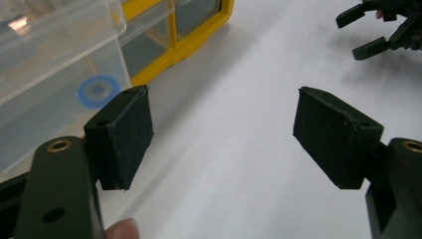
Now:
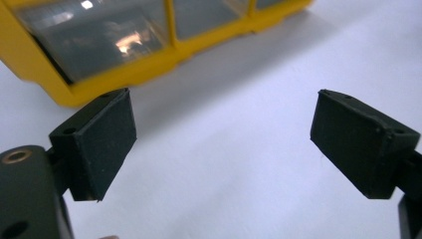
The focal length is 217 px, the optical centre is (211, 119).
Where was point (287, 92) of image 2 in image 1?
[222, 114]
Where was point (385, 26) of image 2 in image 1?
[293, 28]
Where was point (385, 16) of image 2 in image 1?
[292, 17]
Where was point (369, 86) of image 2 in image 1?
[287, 91]
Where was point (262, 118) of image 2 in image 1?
[205, 146]
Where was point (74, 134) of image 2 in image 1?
on the gripper
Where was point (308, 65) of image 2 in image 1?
[235, 82]
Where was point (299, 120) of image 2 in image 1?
[235, 140]
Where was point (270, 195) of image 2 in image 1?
[222, 215]
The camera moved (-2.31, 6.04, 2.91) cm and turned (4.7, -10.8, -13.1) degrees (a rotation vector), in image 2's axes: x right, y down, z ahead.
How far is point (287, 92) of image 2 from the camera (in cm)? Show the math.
Same point in image 1: (222, 114)
Lens distortion: small
With the camera's turn undone = (222, 114) rotated by (-4.7, 10.8, 13.1) degrees = (262, 139)
Parallax in y = 139 − 92 = 47 px
Pixels from centre = 139 − 119 = 20 px
Depth = (focal length × move down − pixels from centre × move ahead) / parallax = (217 × 6.04 − 20 × 2.91) / 47 = (1310.68 − 58.2) / 47 = 1252.48 / 47 = 26.6 cm
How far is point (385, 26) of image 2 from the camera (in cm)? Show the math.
Same point in image 1: (293, 28)
Lens distortion: small
With the camera's turn undone = (293, 28) rotated by (-4.7, 10.8, 13.1) degrees = (359, 67)
Parallax in y = 67 − 26 = 41 px
Pixels from centre = 67 − 119 = -52 px
Depth = (focal length × move down − pixels from centre × move ahead) / parallax = (217 × 6.04 − (-52) × 2.91) / 41 = (1310.68 − (-151.32)) / 41 = 1462 / 41 = 35.7 cm
